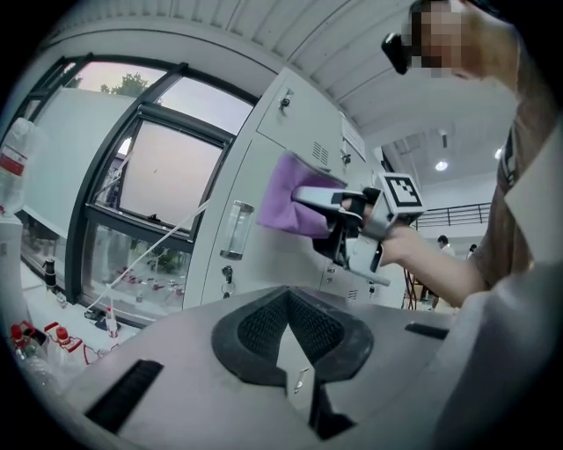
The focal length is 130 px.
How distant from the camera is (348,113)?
1.321m

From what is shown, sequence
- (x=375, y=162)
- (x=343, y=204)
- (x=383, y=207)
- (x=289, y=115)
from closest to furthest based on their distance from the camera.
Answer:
(x=383, y=207) → (x=343, y=204) → (x=289, y=115) → (x=375, y=162)

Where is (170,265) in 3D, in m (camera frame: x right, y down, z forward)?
(-1.072, 0.401, 1.009)

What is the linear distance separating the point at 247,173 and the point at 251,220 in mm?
96

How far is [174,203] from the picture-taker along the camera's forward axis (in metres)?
0.829

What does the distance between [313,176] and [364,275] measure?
0.155 m

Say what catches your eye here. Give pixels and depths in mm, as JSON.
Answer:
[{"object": "purple cloth", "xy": [289, 203], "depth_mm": 193}]

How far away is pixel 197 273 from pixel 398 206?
313mm

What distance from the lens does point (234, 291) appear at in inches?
8.88

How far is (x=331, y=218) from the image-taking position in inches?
7.25

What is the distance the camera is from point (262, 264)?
26.0 cm

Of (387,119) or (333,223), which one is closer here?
(333,223)

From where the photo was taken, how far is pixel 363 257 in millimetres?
146

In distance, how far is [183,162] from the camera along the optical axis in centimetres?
83.3

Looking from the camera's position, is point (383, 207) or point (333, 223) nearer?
point (383, 207)

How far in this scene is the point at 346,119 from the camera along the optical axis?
0.532 m

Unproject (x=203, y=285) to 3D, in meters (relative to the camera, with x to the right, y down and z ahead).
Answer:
(-0.137, 0.106, 0.198)
